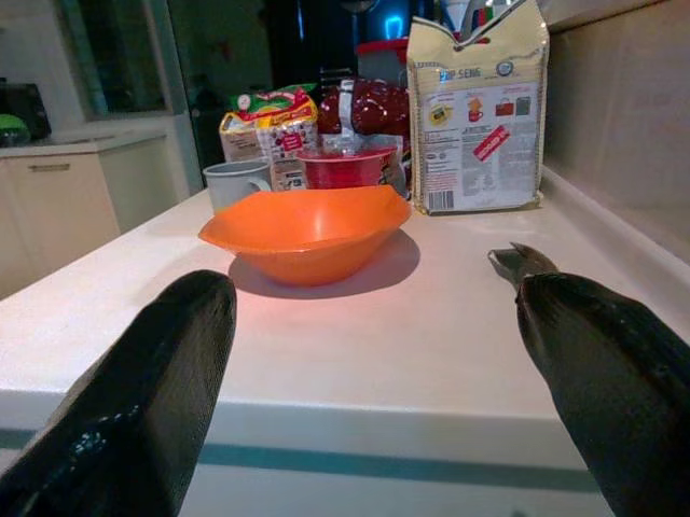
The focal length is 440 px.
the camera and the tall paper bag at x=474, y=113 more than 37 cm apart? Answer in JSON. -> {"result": true}
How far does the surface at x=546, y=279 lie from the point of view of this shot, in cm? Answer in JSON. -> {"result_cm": 9.3}
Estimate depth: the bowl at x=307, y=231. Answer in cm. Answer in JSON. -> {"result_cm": 46.0}
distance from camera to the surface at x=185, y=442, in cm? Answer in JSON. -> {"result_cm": 7.2}
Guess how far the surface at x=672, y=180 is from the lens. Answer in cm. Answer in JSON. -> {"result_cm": 29.6}
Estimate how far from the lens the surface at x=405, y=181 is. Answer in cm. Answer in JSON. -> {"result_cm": 60.5}
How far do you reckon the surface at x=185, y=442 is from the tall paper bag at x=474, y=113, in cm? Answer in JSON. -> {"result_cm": 48.7}
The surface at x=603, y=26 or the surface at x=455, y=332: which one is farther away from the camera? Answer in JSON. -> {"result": "surface at x=603, y=26"}
